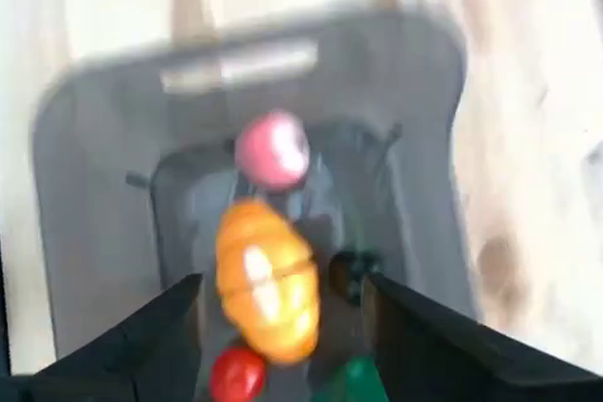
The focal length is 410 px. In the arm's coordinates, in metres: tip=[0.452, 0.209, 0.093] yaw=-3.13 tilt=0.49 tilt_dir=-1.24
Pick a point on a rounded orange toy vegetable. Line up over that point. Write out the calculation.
Rounded orange toy vegetable: pixel (265, 267)
Where the gripper would land: (300, 279)
Gap right in the image ≈ -0.014 m
Gap up in the image ≈ 0.004 m
Image right, in the arm's axes = (cos(yaw), sin(yaw)) = (cos(-3.13), sin(-3.13)) = (-1.000, -0.012)
Image up, in the arm's axes = (-sin(yaw), cos(yaw)) = (0.012, -1.000)
Move = gap right · image right + gap up · image up = -0.014 · (-1.000, -0.012) + 0.004 · (0.012, -1.000) = (0.014, -0.004) m
Goal = tip + move = (0.452, 0.209) + (0.014, -0.004) = (0.466, 0.205) m
Distance to move = √(0.014² + (-0.004)²) = 0.015 m
Already lined up (within 0.02 m)? 0.015 < 0.02, so yes
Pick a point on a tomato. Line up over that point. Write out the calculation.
Tomato: pixel (239, 367)
Where the gripper would land: (300, 279)
Gap right in the image ≈ -0.027 m
Gap up in the image ≈ -0.039 m
Image right, in the arm's axes = (cos(yaw), sin(yaw)) = (cos(-3.13), sin(-3.13)) = (-1.000, -0.012)
Image up, in the arm's axes = (-sin(yaw), cos(yaw)) = (0.012, -1.000)
Move = gap right · image right + gap up · image up = -0.027 · (-1.000, -0.012) + (-0.039) · (0.012, -1.000) = (0.027, 0.039) m
Goal = tip + move = (0.452, 0.209) + (0.027, 0.039) = (0.479, 0.248) m
Distance to move = √(0.027² + 0.039²) = 0.047 m
Already lined up (within 0.02 m)? 0.047 ≥ 0.02, so no
